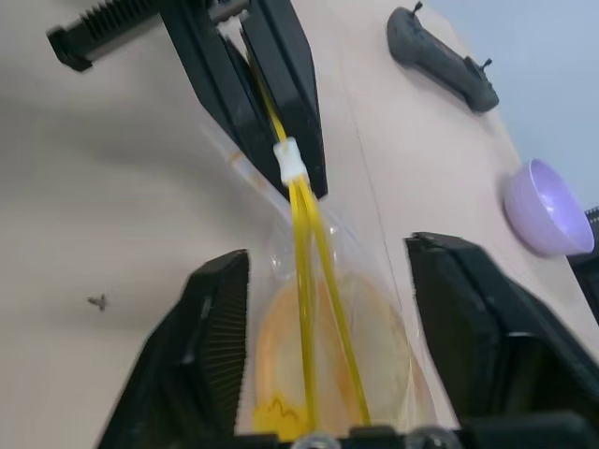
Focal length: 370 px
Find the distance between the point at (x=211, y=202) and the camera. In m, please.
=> 0.219
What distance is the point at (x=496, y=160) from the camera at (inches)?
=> 19.6
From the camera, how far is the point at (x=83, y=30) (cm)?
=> 11.9
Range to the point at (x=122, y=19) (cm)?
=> 11.7
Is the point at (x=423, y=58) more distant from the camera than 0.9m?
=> no
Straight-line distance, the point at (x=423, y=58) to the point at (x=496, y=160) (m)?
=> 0.170
